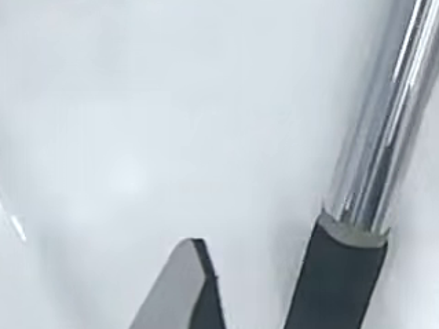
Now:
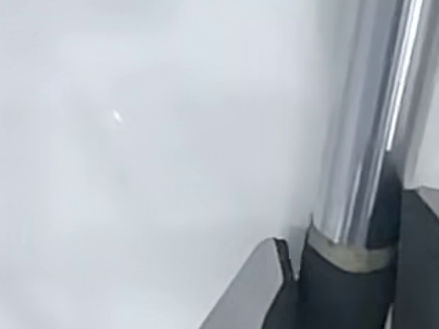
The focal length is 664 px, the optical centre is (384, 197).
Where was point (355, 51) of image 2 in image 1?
[369, 89]
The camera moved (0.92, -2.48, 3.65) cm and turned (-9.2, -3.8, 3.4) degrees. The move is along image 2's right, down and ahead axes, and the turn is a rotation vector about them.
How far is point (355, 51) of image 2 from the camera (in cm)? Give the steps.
Same point in image 1: (369, 89)
Lens distortion: small
Corrected for the turn = (369, 89) rotated by (9.2, 3.8, -3.4) degrees = (404, -25)
Shift in y = -25 - 51 = -76 px
Pixels from centre = -25 - 197 = -222 px
Depth = (focal length * move down - pixels from centre * move ahead) / shift = (664 * (-2.48) - (-222) * 3.65) / (-76) = (-1646.72 - (-810.3)) / (-76) = -836.42 / (-76) = 11.0 cm
